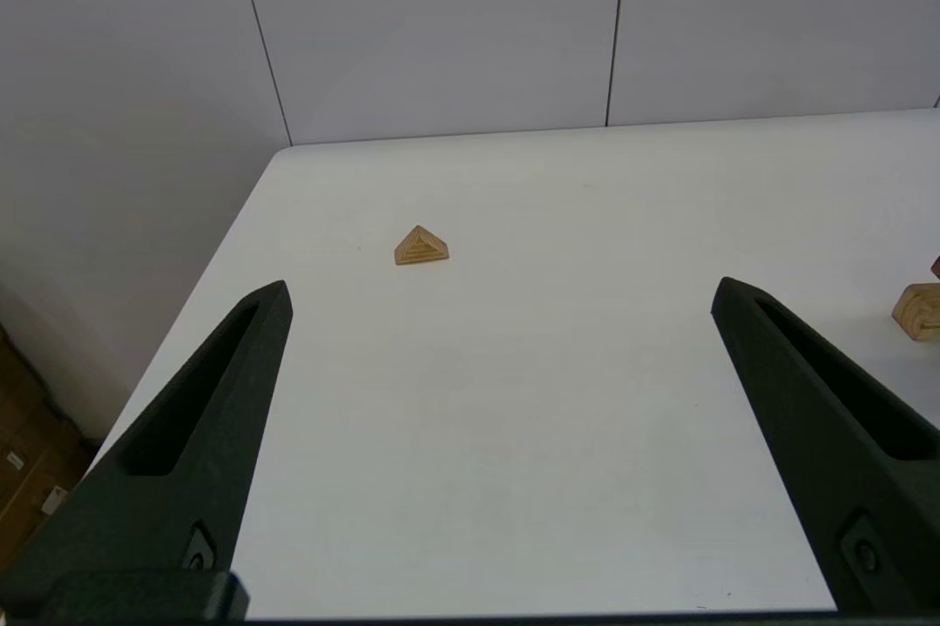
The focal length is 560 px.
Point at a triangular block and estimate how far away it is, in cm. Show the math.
Pixel: (421, 246)
Edge pixels: (396, 247), (442, 240)
Size in pixels = sqrt((442 - 396)^2 + (247 - 240)^2) = 47 px
Real size: about 4.3 cm
Depth = focal length * real size / size in pixels = 560 * 4.3 / 47 = 51.2 cm
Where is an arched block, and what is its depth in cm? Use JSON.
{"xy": [924, 313], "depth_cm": 38.0}
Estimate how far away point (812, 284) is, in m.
0.450
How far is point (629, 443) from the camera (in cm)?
34.5
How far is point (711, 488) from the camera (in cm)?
31.8
